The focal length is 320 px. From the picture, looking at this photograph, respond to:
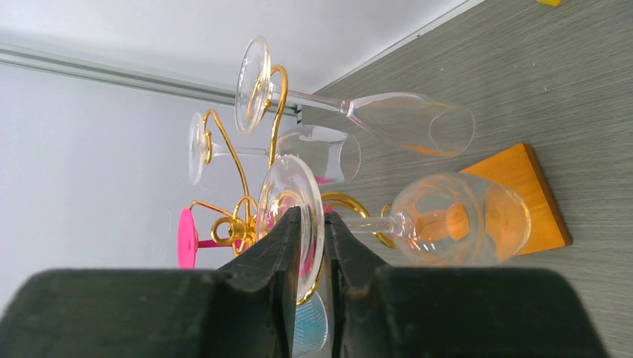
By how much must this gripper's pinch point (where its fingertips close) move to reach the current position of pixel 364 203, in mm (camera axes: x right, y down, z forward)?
(91, 29, 469)

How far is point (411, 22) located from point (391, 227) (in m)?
0.45

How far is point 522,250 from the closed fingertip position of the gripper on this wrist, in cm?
31.8

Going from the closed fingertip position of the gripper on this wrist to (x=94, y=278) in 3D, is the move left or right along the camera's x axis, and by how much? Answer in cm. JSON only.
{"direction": "left", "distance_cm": 2.1}

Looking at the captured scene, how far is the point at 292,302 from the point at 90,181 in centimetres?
70.9

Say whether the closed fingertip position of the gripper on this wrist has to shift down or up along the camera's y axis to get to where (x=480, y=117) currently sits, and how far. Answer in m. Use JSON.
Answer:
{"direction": "up", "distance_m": 0.101}

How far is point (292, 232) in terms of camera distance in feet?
0.36

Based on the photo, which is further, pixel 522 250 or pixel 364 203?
pixel 364 203

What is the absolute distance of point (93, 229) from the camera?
0.64m

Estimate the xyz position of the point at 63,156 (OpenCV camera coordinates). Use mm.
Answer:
(-501, -47, 626)

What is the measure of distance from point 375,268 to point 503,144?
15.61 inches

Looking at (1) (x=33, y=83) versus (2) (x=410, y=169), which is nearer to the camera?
(2) (x=410, y=169)

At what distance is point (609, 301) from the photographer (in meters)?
0.31

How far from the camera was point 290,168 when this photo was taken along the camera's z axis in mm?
154

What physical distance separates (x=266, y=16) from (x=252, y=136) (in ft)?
1.26

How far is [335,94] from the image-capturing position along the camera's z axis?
72.3 centimetres

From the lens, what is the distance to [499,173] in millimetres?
385

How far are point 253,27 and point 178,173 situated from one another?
1.246 ft

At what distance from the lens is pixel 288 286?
88 mm

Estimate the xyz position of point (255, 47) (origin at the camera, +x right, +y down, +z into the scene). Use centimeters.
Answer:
(-4.4, -9.3, 22.6)

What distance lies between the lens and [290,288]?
3.71 inches

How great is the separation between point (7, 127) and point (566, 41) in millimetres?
876

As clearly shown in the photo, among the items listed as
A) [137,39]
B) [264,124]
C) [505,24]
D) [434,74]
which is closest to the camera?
[505,24]

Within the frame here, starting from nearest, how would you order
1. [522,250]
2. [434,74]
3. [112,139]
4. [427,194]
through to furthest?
[427,194] → [522,250] → [434,74] → [112,139]

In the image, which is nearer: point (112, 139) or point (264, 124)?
point (112, 139)

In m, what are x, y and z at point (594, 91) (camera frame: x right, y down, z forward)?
(0.284, -0.091, 0.329)

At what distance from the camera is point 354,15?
1.682 ft
